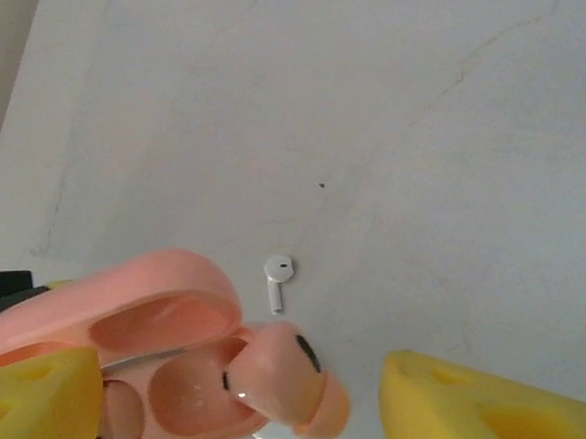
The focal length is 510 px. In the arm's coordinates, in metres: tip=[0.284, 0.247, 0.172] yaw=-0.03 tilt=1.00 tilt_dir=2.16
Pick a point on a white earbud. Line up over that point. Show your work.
White earbud: pixel (278, 266)
Spot straight below the gripper: (241, 372)
Gap right in the picture ~ -0.107 m (as if seen from straight overhead; perspective puts the point's pixel right of the landing spot)
Gap up in the picture ~ 0.046 m
Picture right, in the arm's axes = (cos(yaw), sin(yaw)) = (cos(-0.03), sin(-0.03)) = (1.000, -0.030)
Picture up, in the arm's axes = (-sin(yaw), cos(yaw)) = (0.030, 1.000)
Move = gap right * picture right + gap up * picture up = -0.107 * (1.000, -0.030) + 0.046 * (0.030, 1.000) = (-0.106, 0.049) m
Goal = tip + move = (0.284, 0.247) + (-0.106, 0.049) = (0.178, 0.296) m
Length of the move = sqrt((-0.106)**2 + 0.049**2) = 0.117 m
Lined up already (within 0.02 m)? 0.117 >= 0.02, so no
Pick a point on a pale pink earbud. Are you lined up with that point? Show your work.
Pale pink earbud: pixel (278, 378)
Spot straight below the gripper: (241, 372)
Gap right in the picture ~ 0.008 m
Gap up in the picture ~ -0.001 m
Picture right, in the arm's axes = (cos(yaw), sin(yaw)) = (cos(-0.03), sin(-0.03)) = (1.000, -0.030)
Picture up, in the arm's axes = (-sin(yaw), cos(yaw)) = (0.030, 1.000)
Move = gap right * picture right + gap up * picture up = 0.008 * (1.000, -0.030) + (-0.001) * (0.030, 1.000) = (0.008, -0.001) m
Goal = tip + move = (0.284, 0.247) + (0.008, -0.001) = (0.292, 0.246) m
Length of the move = sqrt(0.008**2 + (-0.001)**2) = 0.008 m
Lined up (within 0.02 m)? 0.008 < 0.02, so yes
